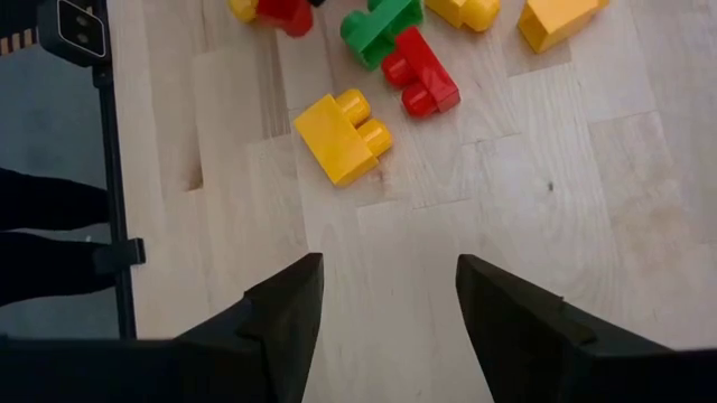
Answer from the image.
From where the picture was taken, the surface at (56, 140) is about 1418 millimetres away.
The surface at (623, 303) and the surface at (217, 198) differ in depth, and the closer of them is the surface at (623, 303).
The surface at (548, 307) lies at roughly 71 millimetres from the camera.
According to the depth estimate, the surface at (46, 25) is 326 millimetres from the camera.
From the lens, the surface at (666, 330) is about 249 millimetres away.
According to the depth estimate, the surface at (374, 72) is 310 millimetres from the camera.
